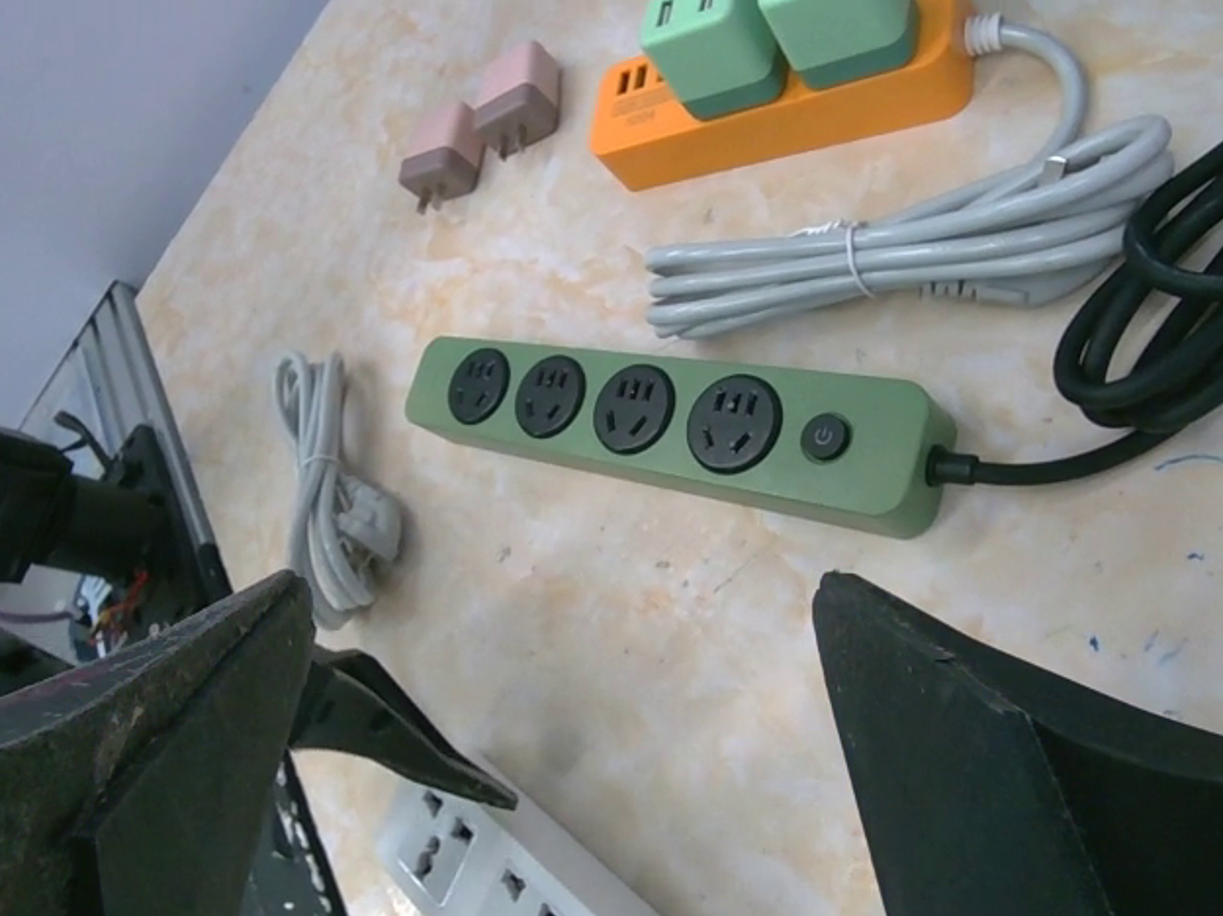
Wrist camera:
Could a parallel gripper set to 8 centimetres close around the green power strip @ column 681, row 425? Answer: yes
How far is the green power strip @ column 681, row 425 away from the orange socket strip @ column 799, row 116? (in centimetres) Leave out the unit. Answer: 13.1
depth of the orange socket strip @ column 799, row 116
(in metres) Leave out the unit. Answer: 0.328
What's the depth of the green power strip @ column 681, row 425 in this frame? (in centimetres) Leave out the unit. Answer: 31.1
